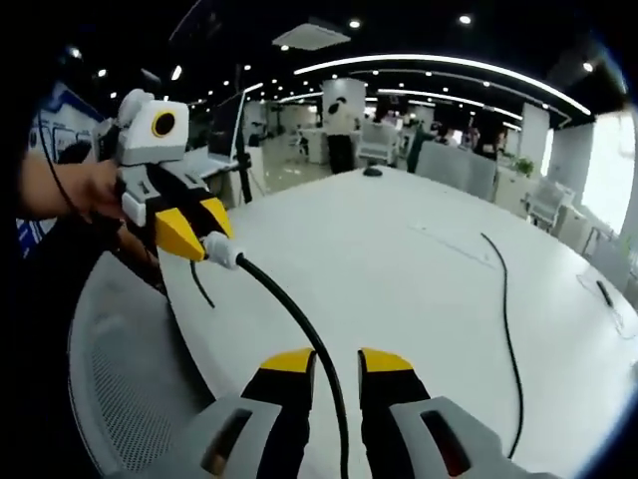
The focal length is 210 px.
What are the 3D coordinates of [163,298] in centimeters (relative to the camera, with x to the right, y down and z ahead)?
(-32.4, 9.9, 31.2)

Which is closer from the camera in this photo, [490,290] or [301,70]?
[490,290]

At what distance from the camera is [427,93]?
4037 mm

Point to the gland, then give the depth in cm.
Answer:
(224, 251), 12.1 cm

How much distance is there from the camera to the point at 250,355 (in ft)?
0.823

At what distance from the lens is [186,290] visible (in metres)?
0.339

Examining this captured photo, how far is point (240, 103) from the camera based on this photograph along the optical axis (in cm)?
48.1

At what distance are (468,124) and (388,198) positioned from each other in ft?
9.754

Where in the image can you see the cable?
(296, 307)

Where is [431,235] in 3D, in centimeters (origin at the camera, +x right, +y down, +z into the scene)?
(28.1, -3.7, 53.0)

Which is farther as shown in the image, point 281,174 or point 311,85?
point 311,85

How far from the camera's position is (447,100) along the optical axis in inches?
150.89

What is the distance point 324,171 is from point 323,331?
3.754 meters

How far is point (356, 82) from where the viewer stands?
14.136 ft

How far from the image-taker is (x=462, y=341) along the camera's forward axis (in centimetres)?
26.5

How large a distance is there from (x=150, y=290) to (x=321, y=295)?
331 millimetres

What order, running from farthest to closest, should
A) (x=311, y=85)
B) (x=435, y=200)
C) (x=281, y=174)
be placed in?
(x=311, y=85)
(x=281, y=174)
(x=435, y=200)

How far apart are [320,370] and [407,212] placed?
1.832ft

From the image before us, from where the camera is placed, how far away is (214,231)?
0.146 metres
